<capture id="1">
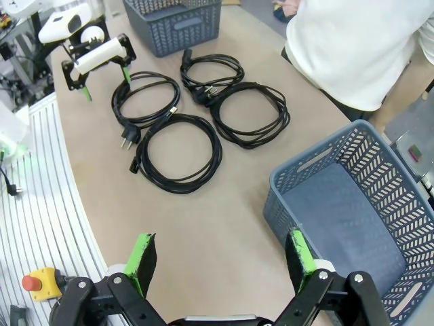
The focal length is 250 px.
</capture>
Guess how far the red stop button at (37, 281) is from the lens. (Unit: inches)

16.1

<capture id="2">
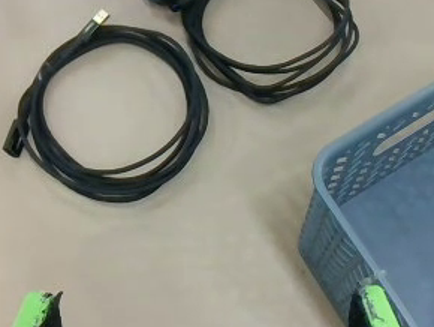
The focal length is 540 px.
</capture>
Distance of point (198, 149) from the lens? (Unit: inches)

18.1

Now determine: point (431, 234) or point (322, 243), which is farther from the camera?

point (431, 234)

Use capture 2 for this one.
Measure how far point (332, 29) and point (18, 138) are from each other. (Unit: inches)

12.6

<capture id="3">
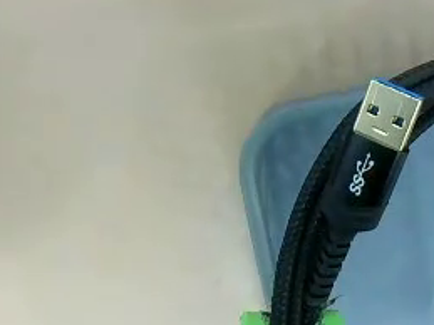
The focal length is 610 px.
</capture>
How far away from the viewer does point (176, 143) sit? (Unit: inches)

13.7

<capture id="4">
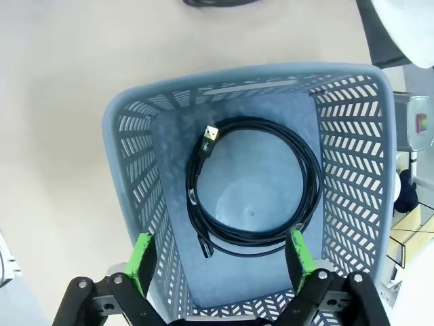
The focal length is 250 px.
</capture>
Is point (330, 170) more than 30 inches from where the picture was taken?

No.

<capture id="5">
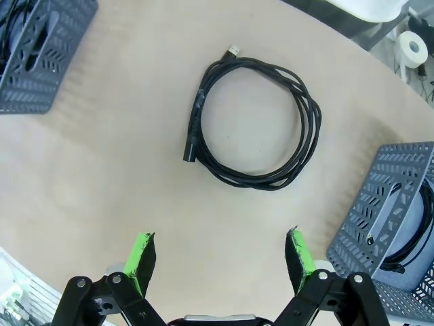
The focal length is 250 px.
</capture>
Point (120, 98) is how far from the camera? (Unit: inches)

12.3

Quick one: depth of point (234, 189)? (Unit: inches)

12.8

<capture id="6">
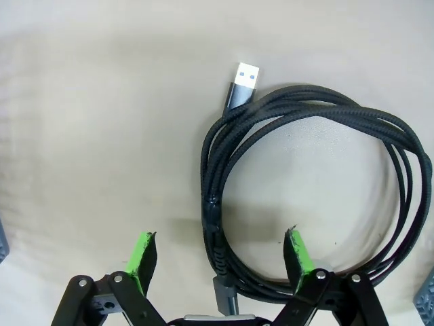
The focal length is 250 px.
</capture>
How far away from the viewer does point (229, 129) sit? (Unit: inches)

5.4

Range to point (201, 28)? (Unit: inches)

5.0

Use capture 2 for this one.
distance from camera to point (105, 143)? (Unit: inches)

18.1

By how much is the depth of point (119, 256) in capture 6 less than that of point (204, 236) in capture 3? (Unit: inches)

7.0

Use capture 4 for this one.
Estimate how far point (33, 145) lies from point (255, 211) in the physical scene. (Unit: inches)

11.8

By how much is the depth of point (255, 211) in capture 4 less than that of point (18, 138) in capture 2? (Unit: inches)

5.8

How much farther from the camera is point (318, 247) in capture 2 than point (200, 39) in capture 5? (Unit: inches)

2.9

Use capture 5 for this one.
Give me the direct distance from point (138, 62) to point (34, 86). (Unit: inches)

6.0

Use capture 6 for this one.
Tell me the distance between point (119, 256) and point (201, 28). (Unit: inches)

7.0

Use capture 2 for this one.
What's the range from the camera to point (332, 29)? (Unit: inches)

20.6

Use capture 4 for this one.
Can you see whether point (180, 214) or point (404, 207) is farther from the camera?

point (404, 207)

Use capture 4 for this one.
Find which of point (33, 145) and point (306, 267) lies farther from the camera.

point (33, 145)

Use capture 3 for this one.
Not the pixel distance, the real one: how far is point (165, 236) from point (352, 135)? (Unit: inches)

9.7

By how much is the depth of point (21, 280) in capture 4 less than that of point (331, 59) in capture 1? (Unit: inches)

8.2

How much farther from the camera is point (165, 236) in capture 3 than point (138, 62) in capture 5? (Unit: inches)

2.0

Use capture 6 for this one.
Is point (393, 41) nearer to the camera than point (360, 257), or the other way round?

point (393, 41)

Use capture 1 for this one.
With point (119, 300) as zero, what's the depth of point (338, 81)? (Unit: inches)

17.0

